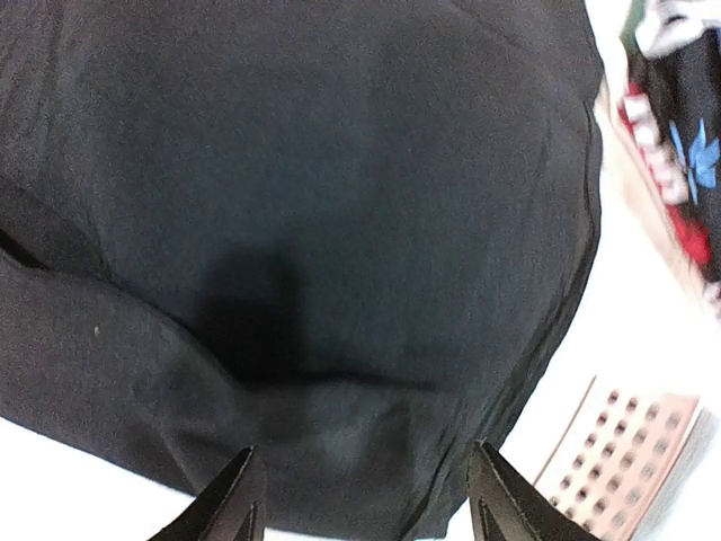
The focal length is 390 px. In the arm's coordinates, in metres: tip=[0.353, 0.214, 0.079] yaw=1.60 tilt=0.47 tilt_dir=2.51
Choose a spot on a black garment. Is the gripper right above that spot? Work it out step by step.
Black garment: pixel (346, 188)
Going straight down, the gripper lands at: (320, 388)
Error right in the image ≈ 0.013 m
Error up in the image ≈ 0.082 m
Image right, in the arm's axes = (cos(yaw), sin(yaw)) = (cos(1.60), sin(1.60)) = (-0.029, 1.000)
Image up, in the arm's axes = (-sin(yaw), cos(yaw)) = (-1.000, -0.029)
Move = error right × image right + error up × image up = 0.013 × (-0.029, 1.000) + 0.082 × (-1.000, -0.029) = (-0.082, 0.011) m
New position = tip + move = (0.353, 0.214) + (-0.082, 0.011) = (0.271, 0.225) m
Distance to move = √((-0.082)² + 0.011²) = 0.083 m
Lined up (within 0.02 m)? 0.083 ≥ 0.02, so no
